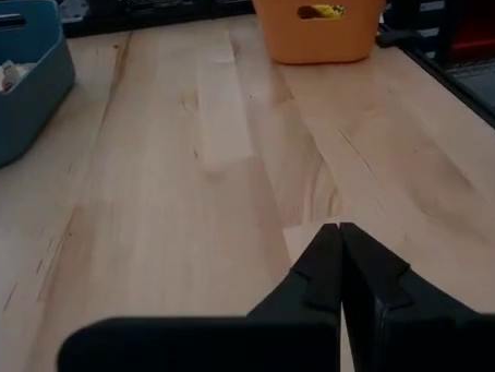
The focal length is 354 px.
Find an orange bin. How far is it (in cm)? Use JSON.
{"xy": [322, 21], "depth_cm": 36.0}
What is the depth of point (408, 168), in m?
0.26
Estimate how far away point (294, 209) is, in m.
0.24
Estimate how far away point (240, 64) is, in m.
0.41
